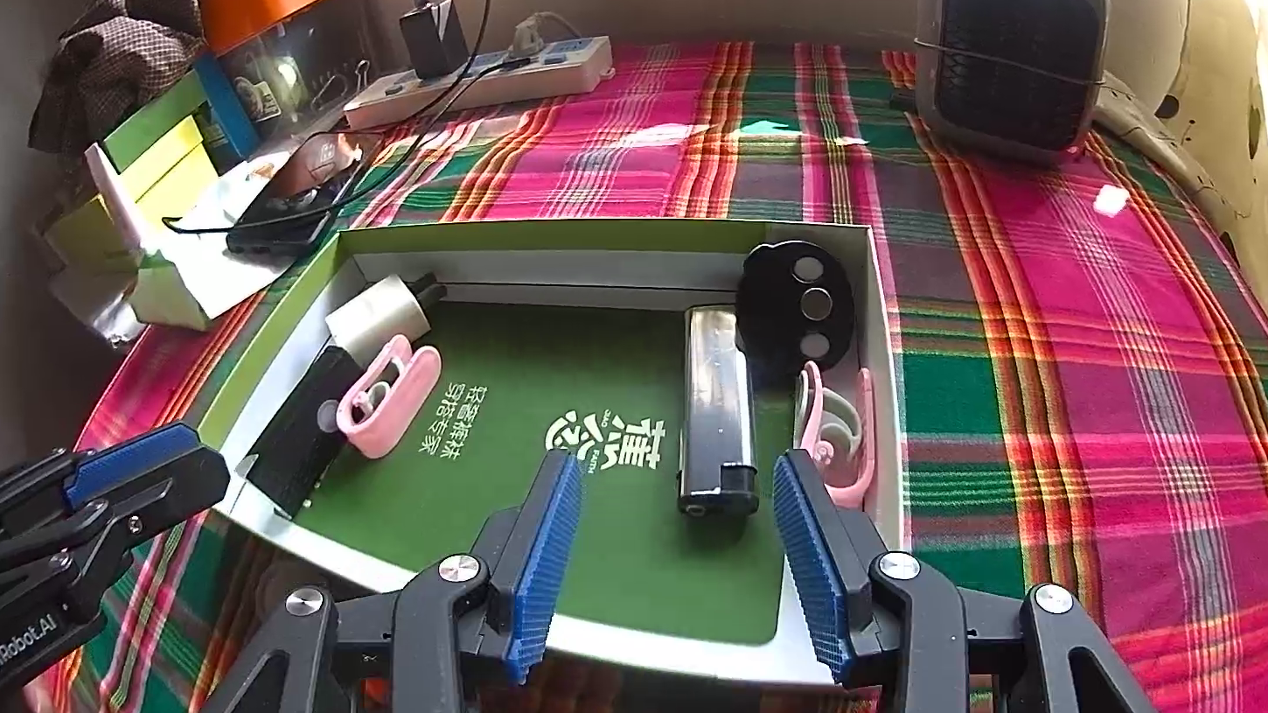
Width-wise, the silver lighter comes in at 2.0 cm.
